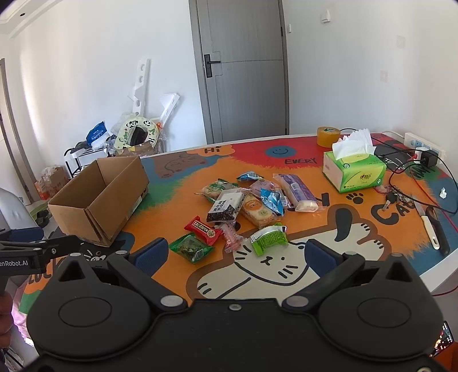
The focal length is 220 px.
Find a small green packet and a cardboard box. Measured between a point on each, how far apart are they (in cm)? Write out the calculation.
Small green packet: at (188, 245), depth ≈ 30.7 cm
Cardboard box: at (94, 205), depth ≈ 31.1 cm
Gap across the image ≈ 18.1 cm
Depth gap = 31.1 - 30.7 = 0.4 cm
Total distance = √(gap across the image² + depth gap²) = √(18.1² + 0.4²) = 18.1 cm
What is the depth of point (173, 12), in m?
1.389
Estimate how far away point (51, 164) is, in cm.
196.1
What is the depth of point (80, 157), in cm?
201.2
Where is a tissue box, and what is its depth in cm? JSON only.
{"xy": [355, 172], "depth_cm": 39.8}
